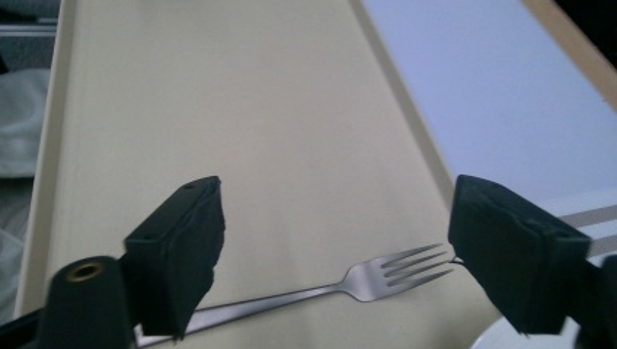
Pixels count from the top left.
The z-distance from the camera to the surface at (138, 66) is 0.25 m.
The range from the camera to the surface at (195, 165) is 0.22 m.
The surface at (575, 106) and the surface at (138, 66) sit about 0.42 m from each other.
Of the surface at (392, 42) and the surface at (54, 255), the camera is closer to the surface at (54, 255).
